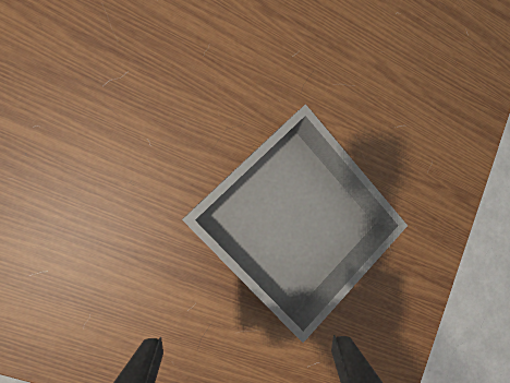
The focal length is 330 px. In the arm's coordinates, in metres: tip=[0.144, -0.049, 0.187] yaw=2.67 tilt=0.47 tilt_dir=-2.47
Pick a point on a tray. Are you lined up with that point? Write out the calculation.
Tray: at (298, 223)
Spot straight below the gripper: (213, 279)
Error right in the image: about 0.074 m
Error up in the image: about 0.047 m
Image right, in the arm's axes = (cos(yaw), sin(yaw)) = (cos(2.67), sin(2.67)) = (-0.891, 0.454)
Image up, in the arm's axes = (-sin(yaw), cos(yaw)) = (-0.454, -0.891)
Move = error right * image right + error up * image up = 0.074 * (-0.891, 0.454) + 0.047 * (-0.454, -0.891) = (-0.087, -0.008) m
Target = tip + move = (0.144, -0.049) + (-0.087, -0.008) = (0.057, -0.057) m
Distance to move = sqrt((-0.087)^2 + (-0.008)^2) = 0.087 m
Lined up (within 0.02 m)? 0.087 >= 0.02, so no
